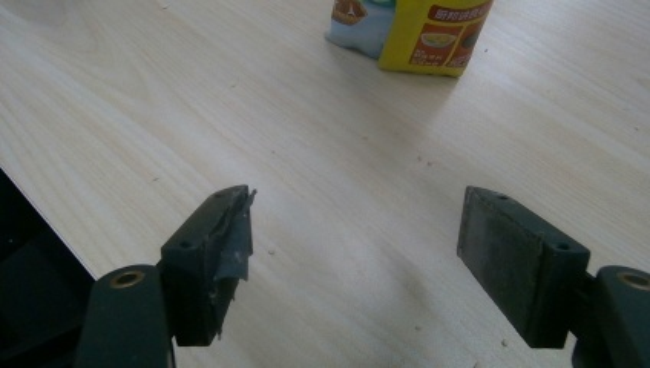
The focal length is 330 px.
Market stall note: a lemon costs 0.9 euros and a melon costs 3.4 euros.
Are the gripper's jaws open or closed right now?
Open

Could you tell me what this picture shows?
A robot gripper's two dark fingers are held apart over a pale wood-grain table, with colourful packages near the top edge.

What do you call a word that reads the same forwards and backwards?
A palindrome

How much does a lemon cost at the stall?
0.9 euros

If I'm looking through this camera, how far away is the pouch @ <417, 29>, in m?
0.144

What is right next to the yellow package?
A light blue package is right next to it, on its left.

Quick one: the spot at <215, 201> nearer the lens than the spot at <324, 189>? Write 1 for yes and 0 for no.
1

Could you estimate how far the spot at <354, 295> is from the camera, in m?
0.121

